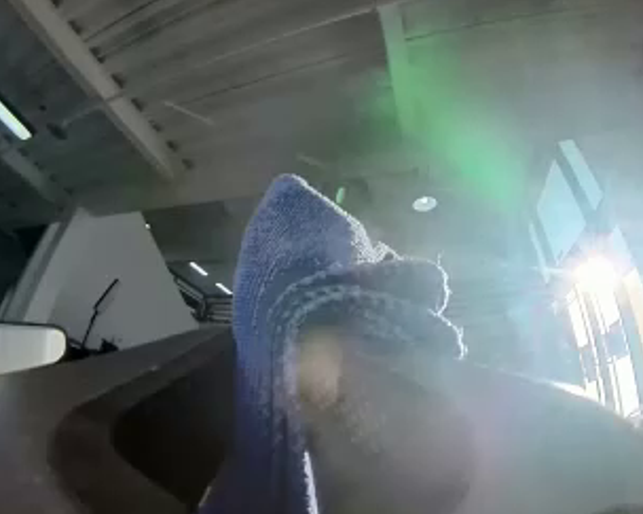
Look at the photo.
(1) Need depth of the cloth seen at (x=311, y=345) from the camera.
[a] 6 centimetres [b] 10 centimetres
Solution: [b]
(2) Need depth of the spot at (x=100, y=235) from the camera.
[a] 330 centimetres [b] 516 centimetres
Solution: [a]
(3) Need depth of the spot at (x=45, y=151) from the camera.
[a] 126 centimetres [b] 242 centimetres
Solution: [b]
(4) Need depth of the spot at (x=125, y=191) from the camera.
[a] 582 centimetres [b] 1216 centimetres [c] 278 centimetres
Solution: [c]
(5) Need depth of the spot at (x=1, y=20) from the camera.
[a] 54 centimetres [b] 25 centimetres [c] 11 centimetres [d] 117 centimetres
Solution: [d]
